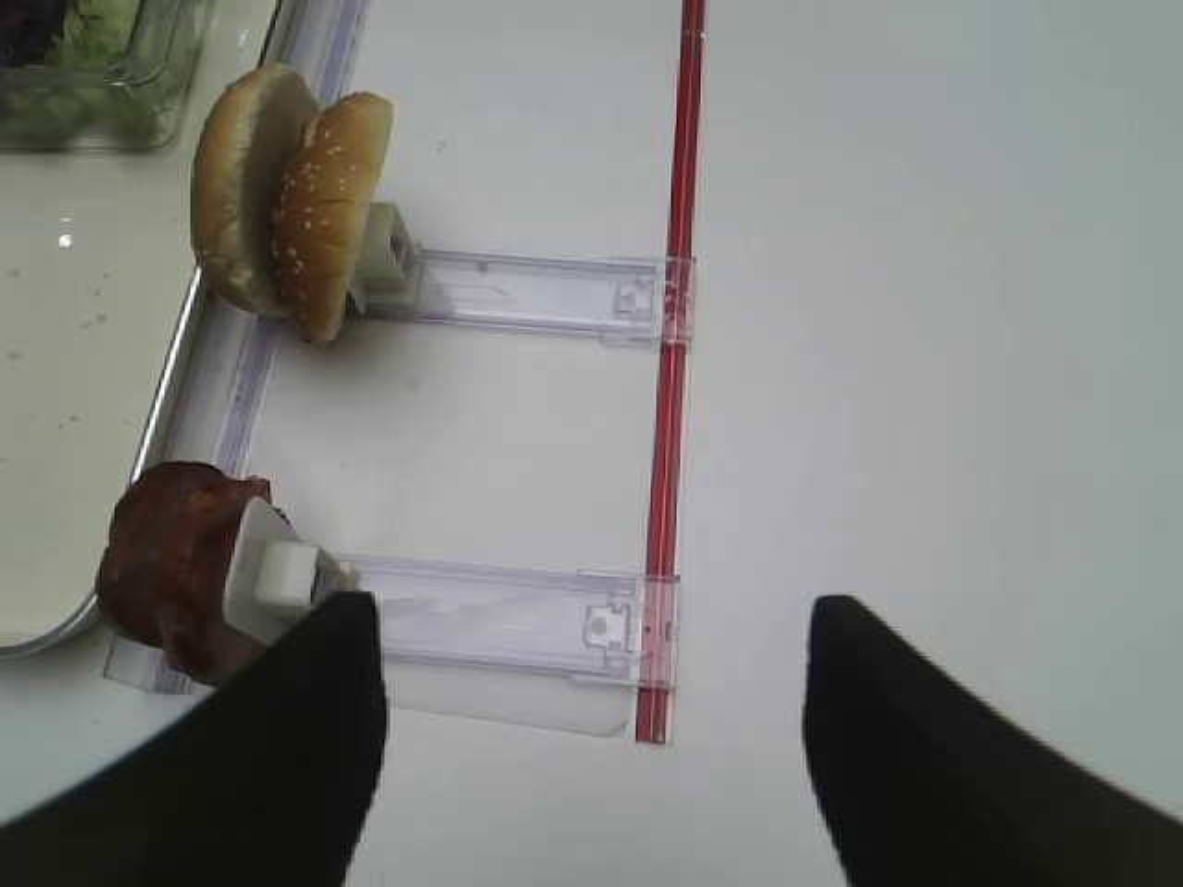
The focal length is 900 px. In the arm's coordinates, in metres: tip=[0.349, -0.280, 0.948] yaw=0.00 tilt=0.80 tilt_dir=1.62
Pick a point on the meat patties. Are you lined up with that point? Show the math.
Meat patties: pixel (182, 571)
Going straight down, the gripper lands at: (622, 758)
Offset right in the image ≈ -0.123 m
Offset up in the image ≈ 0.046 m
Image right, in the arm's axes = (cos(yaw), sin(yaw)) = (cos(0.00), sin(0.00)) = (1.000, 0.000)
Image up, in the arm's axes = (-sin(yaw), cos(yaw)) = (0.000, 1.000)
Move = offset right * image right + offset up * image up = -0.123 * (1.000, 0.000) + 0.046 * (0.000, 1.000) = (-0.123, 0.046) m
Goal = tip + move = (0.349, -0.280) + (-0.123, 0.046) = (0.226, -0.234) m
Distance to move = sqrt((-0.123)^2 + 0.046^2) = 0.131 m
Lined up (within 0.02 m)? 0.131 >= 0.02, so no
